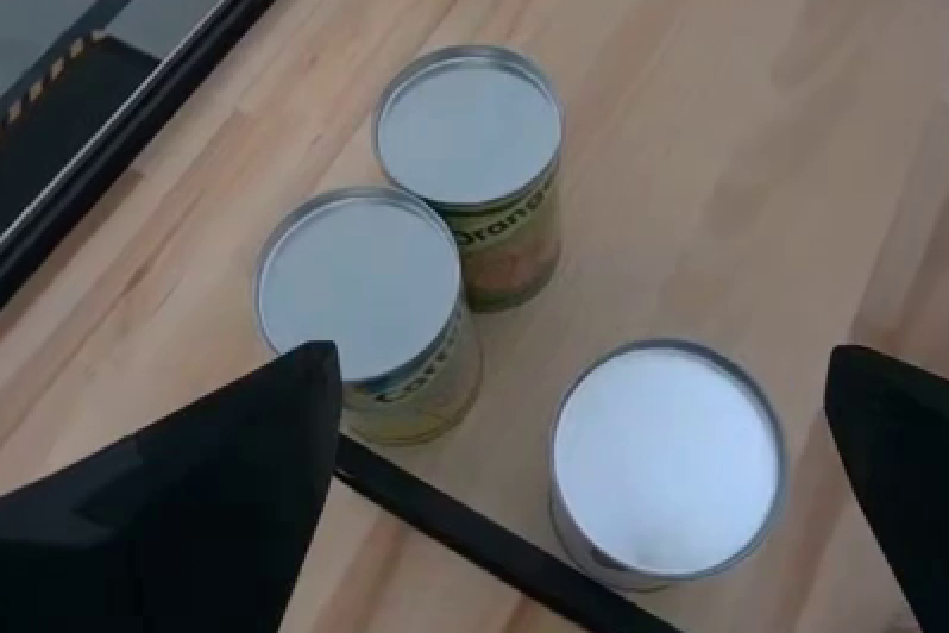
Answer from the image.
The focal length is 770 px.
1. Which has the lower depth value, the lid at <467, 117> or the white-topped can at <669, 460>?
white-topped can
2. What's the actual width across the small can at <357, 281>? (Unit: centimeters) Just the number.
6.0
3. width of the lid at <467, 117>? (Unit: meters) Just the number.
0.065
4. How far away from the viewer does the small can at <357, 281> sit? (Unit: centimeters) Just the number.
24.8
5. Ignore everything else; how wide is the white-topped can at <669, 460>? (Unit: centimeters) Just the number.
6.7
